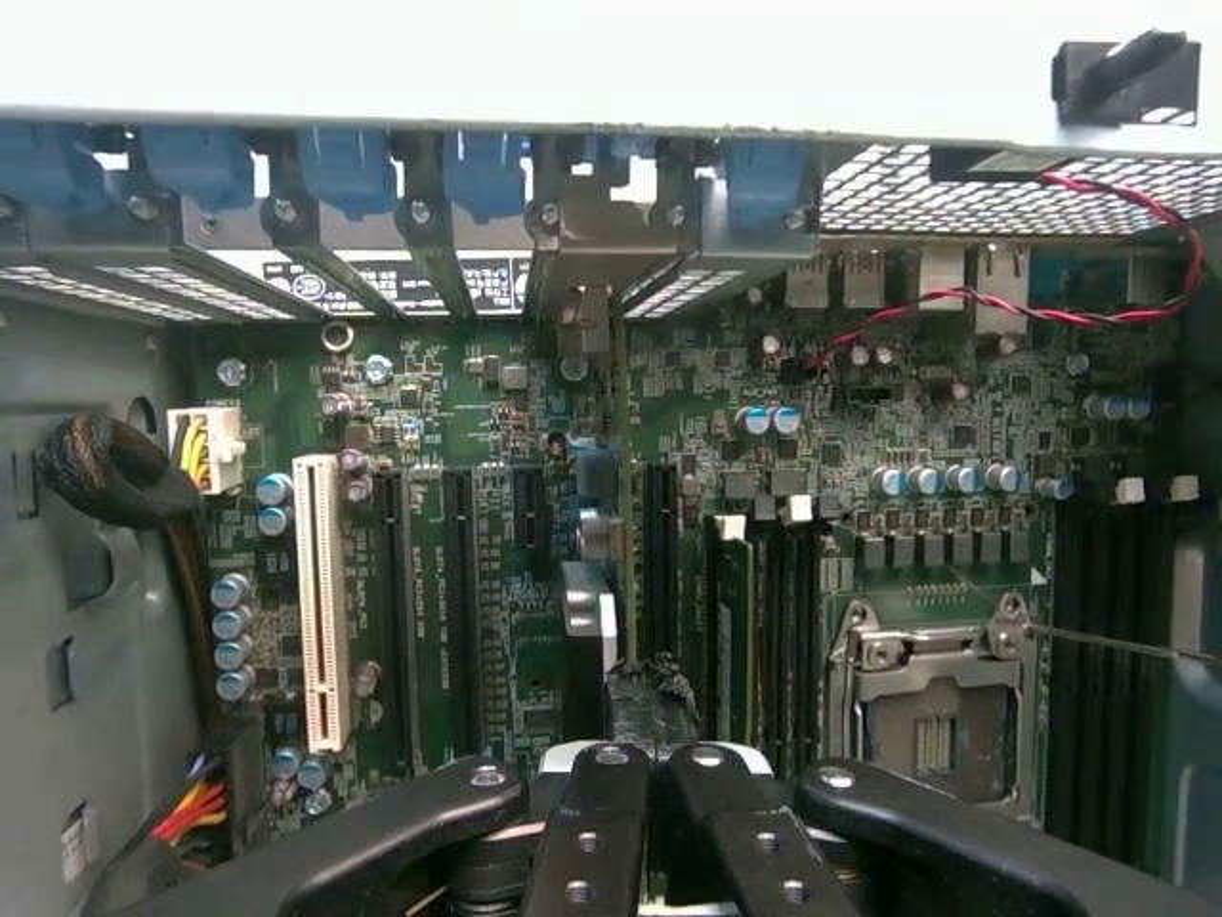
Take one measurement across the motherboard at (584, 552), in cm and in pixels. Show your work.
Physical span: about 27.4 cm
Edge pixels: (210, 557), (1056, 546)
Span in the image = sqrt((1056 - 210)^2 + (557 - 546)^2) = 846 px
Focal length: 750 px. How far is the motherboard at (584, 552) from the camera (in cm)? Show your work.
Distance from the camera = focal length * physical span / span in the image = 750 * 27.4 / 846 = 24.3 cm
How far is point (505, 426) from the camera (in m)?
0.230
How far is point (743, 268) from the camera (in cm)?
13.8
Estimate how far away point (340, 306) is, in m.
0.217
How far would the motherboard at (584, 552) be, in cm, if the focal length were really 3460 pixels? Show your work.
Distance from the camera = focal length * physical span / span in the image = 3460 * 27.4 / 846 = 112.1 cm
